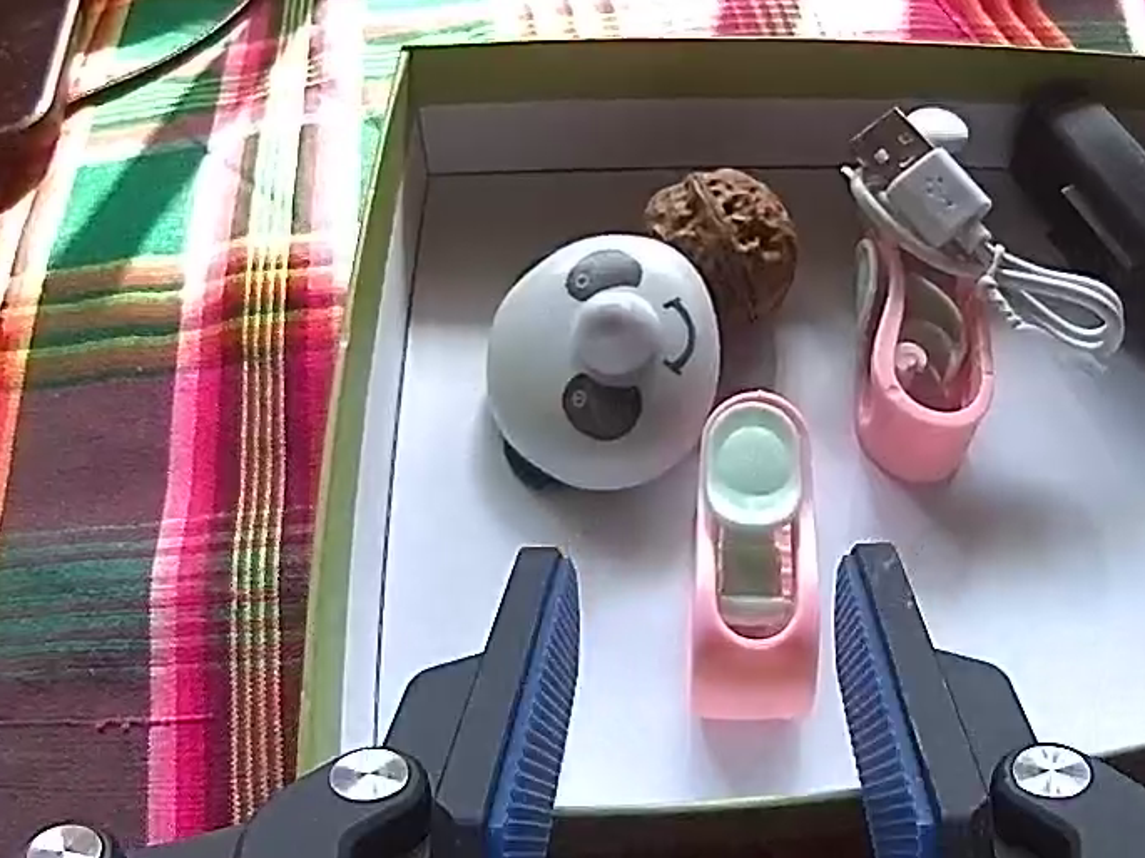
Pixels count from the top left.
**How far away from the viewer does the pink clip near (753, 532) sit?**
The pink clip near (753, 532) has a depth from the camera of 14.5 cm.

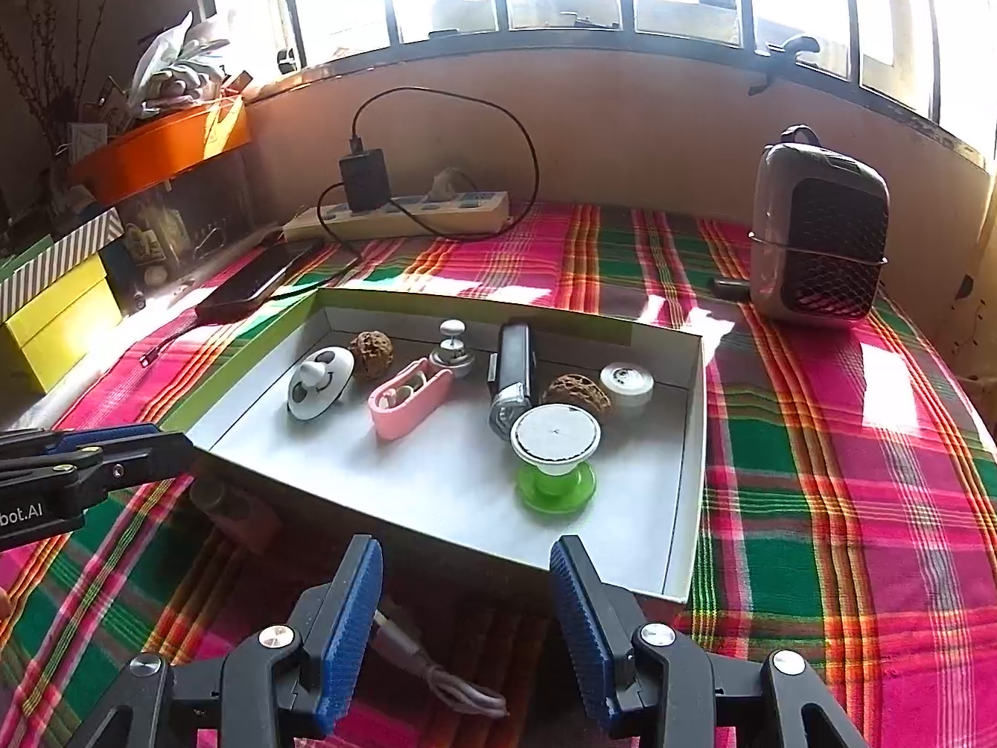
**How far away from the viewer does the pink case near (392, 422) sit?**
The pink case near (392, 422) has a depth from the camera of 21.7 cm.

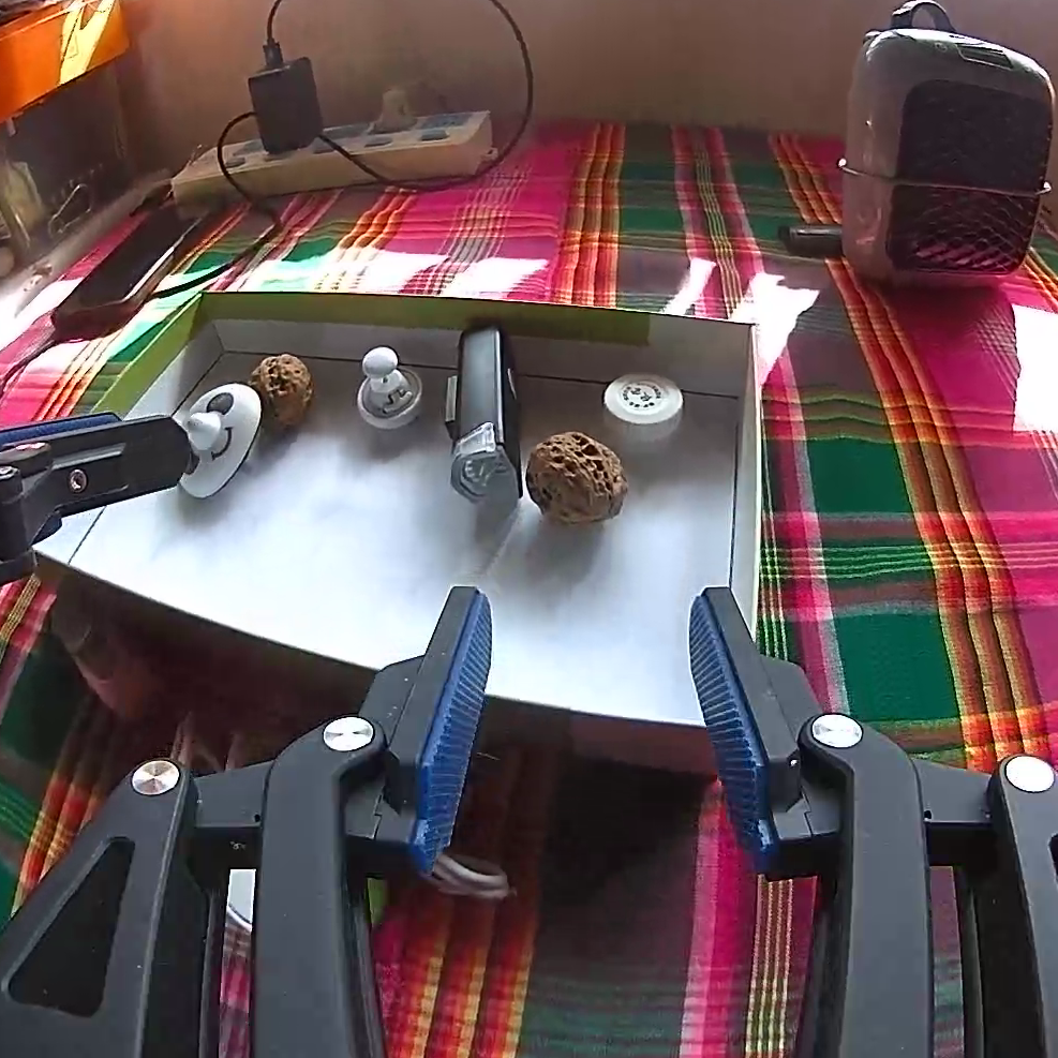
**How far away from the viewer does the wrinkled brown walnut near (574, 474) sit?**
The wrinkled brown walnut near (574, 474) has a depth from the camera of 19.0 cm.

